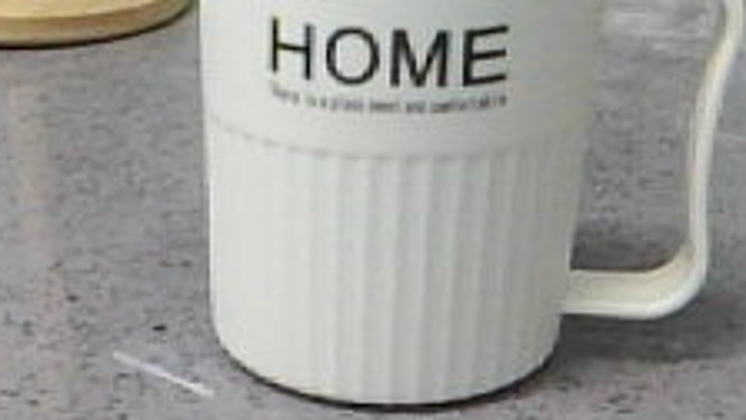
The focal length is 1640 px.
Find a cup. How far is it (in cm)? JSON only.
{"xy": [401, 1], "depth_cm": 29.3}
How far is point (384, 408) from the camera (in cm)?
33.8
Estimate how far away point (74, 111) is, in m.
0.508
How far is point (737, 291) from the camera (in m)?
0.388
